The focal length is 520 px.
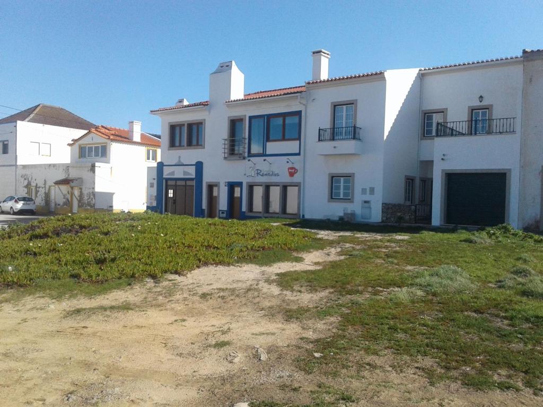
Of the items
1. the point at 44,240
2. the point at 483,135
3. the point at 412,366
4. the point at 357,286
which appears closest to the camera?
the point at 412,366

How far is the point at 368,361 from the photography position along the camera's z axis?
5871 mm

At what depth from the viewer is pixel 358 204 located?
23766 mm

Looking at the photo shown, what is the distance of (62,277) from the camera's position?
10812mm

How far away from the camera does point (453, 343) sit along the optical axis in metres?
6.23

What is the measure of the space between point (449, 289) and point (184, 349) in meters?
4.64

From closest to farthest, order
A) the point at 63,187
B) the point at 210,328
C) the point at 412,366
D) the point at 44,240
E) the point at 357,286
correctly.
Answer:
1. the point at 412,366
2. the point at 210,328
3. the point at 357,286
4. the point at 44,240
5. the point at 63,187

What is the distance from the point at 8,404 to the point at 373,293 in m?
5.72

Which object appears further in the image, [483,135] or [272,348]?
[483,135]

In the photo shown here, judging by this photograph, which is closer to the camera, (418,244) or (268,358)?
(268,358)

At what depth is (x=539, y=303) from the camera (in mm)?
7648

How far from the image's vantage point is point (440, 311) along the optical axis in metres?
7.52

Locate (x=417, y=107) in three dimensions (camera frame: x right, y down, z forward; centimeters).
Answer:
(696, -456, 2456)

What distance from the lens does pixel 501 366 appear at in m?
5.49

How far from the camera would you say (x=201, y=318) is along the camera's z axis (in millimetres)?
8203

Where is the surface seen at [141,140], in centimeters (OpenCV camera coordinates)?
(-1093, -532, 4325)

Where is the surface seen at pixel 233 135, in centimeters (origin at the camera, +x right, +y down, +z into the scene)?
(-213, -383, 2895)

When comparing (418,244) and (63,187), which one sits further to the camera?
(63,187)

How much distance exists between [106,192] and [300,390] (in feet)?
116

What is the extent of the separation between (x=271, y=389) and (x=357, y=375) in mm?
944

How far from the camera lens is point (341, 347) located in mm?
6348

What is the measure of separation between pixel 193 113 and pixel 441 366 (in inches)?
1053

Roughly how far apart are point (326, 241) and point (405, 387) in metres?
10.2
